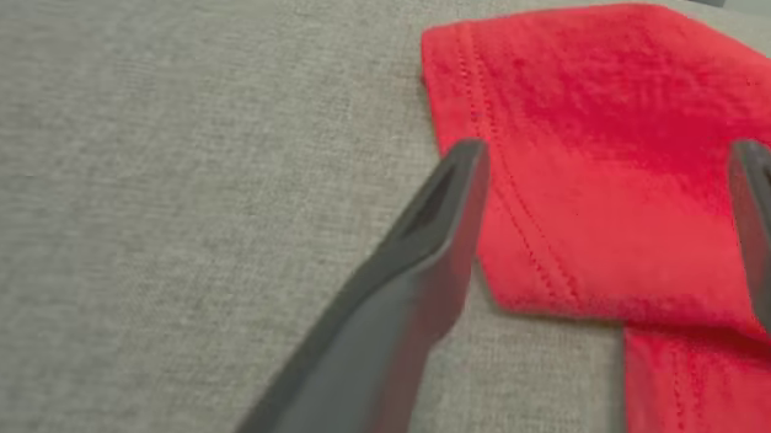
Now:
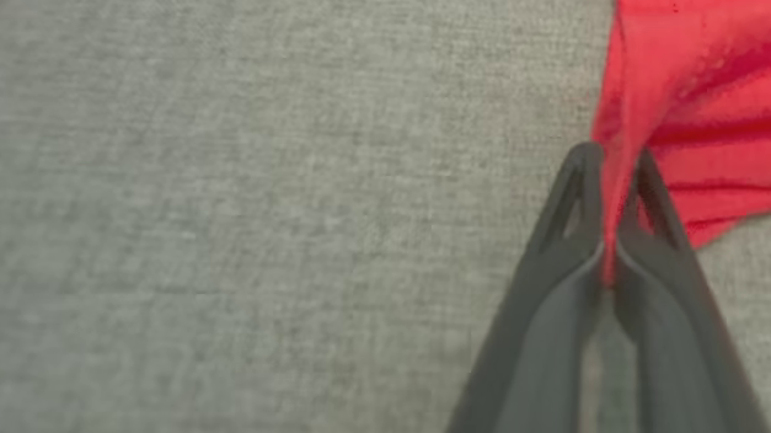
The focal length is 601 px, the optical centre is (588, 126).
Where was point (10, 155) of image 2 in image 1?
out of view
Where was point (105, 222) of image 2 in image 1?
out of view
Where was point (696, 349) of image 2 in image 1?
on the gripper
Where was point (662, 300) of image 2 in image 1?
on the gripper
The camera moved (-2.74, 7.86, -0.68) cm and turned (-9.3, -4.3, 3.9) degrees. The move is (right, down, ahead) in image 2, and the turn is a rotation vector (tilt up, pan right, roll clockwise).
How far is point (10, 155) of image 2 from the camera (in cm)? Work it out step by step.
In image 1: out of view, so can't triangulate
Depth by eye ~ 9.5 cm
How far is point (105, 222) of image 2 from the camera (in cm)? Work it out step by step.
In image 1: out of view, so can't triangulate
Depth by eye ~ 9.1 cm
